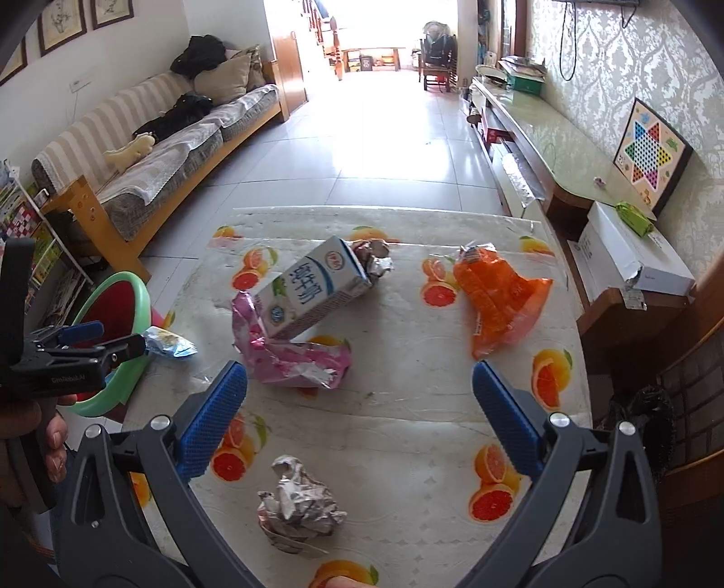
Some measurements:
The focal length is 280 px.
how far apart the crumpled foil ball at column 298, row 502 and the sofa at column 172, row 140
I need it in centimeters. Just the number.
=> 166.7
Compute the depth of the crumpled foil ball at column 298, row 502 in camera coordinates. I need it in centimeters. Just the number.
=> 13.6
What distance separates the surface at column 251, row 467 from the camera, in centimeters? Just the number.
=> 20.5
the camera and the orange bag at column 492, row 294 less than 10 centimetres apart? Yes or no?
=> No.
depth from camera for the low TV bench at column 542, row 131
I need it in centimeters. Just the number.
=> 75.6
